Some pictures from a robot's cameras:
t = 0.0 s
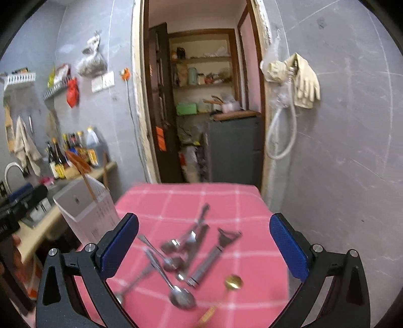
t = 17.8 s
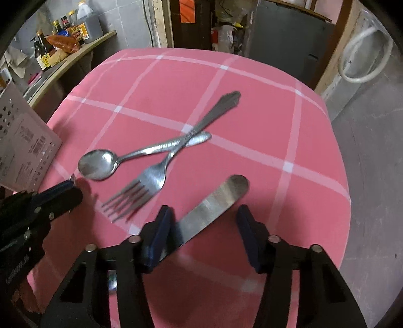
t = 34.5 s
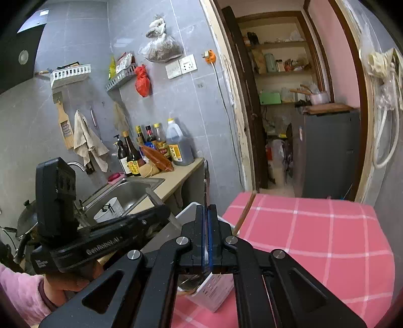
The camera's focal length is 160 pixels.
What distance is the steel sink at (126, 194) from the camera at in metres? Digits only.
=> 0.824
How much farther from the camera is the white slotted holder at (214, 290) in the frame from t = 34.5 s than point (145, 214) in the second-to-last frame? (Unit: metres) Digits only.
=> 0.056
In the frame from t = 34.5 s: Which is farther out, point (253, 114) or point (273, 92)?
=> point (273, 92)
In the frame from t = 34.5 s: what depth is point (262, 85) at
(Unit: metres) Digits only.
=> 1.603
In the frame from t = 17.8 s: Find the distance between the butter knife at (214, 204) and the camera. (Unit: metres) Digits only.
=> 0.110
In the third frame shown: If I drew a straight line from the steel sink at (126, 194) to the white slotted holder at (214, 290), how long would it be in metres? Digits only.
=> 0.802
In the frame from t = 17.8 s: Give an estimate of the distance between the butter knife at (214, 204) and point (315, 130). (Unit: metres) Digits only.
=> 0.128
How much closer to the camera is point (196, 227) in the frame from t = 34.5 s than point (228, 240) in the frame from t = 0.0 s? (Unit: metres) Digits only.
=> 0.211
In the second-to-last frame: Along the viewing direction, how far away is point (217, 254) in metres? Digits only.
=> 0.096
